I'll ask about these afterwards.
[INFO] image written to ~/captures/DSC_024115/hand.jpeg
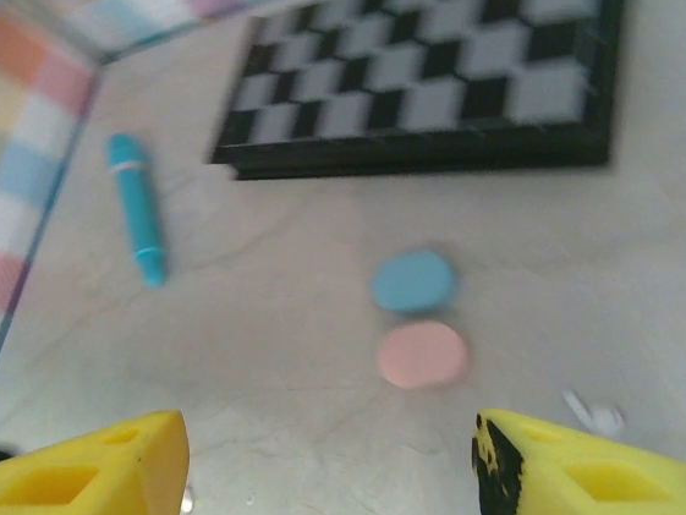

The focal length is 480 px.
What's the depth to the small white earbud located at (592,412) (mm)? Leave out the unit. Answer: 283
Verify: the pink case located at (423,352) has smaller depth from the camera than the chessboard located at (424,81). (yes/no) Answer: Yes.
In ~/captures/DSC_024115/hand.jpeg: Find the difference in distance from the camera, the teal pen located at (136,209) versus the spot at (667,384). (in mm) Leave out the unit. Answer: 277
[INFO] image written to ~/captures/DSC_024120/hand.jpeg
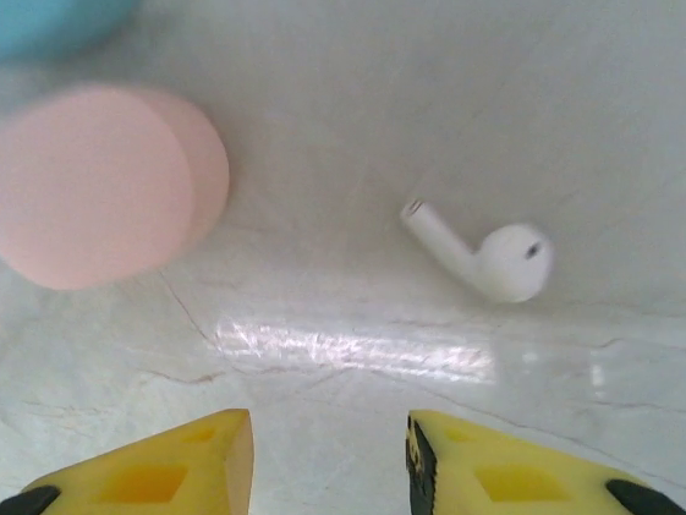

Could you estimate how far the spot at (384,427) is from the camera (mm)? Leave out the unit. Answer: 133
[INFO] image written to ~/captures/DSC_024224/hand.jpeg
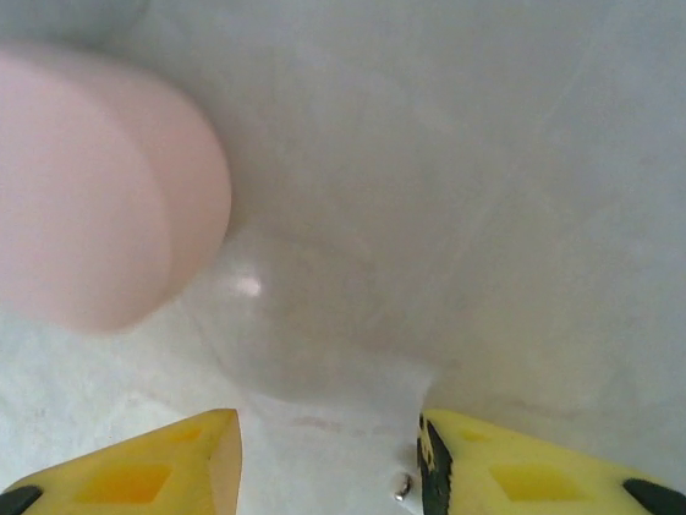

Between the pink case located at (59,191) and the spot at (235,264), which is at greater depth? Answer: spot at (235,264)
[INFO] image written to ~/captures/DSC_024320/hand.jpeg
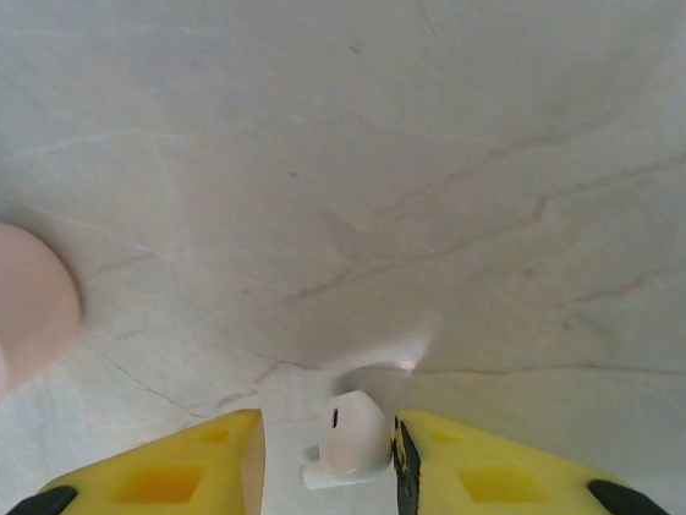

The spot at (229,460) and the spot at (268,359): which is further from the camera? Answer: spot at (268,359)
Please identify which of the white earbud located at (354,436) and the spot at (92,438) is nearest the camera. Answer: white earbud located at (354,436)
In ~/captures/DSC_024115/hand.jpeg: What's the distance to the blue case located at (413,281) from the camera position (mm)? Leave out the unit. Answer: 341
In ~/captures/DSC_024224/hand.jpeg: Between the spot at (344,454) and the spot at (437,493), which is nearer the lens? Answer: spot at (437,493)
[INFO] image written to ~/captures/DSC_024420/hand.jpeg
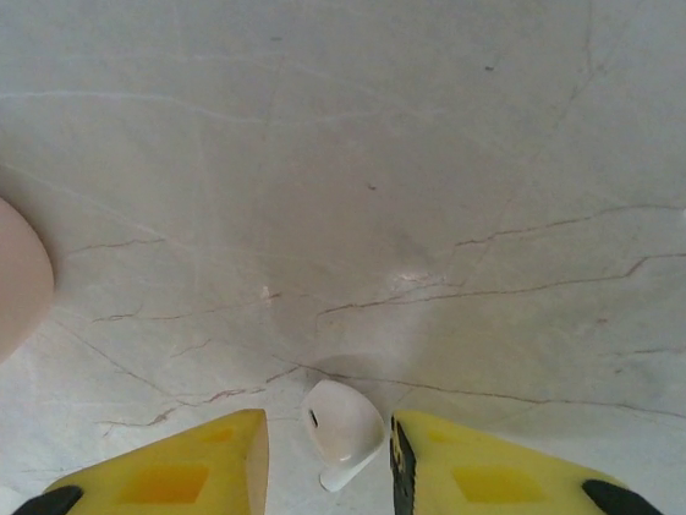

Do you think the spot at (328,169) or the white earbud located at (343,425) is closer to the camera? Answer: spot at (328,169)
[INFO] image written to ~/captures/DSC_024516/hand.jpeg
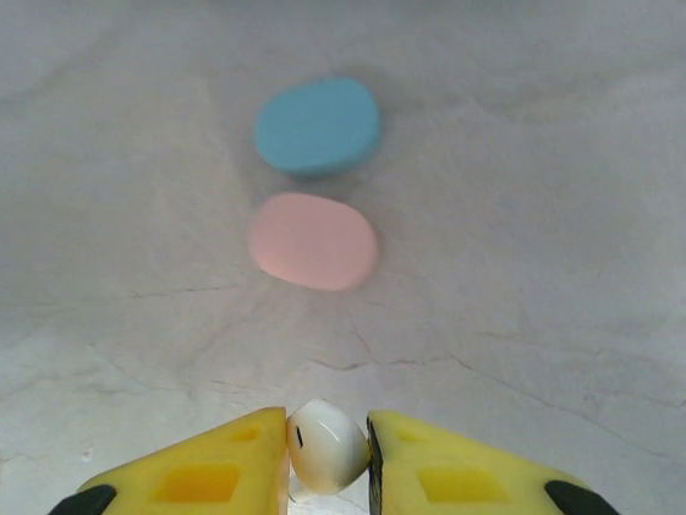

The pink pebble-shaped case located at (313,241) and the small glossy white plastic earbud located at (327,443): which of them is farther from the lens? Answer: pink pebble-shaped case
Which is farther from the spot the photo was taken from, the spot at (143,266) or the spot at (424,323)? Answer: spot at (143,266)
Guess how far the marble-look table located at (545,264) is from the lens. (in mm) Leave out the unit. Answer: 215
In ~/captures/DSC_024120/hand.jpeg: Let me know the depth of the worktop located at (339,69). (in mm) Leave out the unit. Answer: 104
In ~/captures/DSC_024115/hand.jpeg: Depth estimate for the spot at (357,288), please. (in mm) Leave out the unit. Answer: 393
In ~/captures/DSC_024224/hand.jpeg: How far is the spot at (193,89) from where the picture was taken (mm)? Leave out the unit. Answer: 79
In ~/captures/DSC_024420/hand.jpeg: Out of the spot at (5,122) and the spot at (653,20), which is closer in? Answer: spot at (653,20)
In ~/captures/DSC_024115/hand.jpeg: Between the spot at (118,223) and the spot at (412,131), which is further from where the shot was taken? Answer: spot at (118,223)
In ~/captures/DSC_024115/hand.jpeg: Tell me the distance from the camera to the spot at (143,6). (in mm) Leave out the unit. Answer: 704
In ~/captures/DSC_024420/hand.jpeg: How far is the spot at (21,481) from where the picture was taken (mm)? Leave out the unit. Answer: 156
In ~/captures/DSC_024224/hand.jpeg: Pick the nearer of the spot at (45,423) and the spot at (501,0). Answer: spot at (501,0)
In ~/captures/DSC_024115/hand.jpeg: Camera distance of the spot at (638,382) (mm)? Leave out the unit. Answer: 277
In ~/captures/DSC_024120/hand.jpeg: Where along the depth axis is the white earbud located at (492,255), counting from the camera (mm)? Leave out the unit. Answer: 111
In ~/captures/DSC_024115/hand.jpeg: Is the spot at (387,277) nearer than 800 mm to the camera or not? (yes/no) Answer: Yes.
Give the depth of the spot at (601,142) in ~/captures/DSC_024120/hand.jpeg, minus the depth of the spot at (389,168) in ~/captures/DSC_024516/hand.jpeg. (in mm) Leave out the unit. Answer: -136
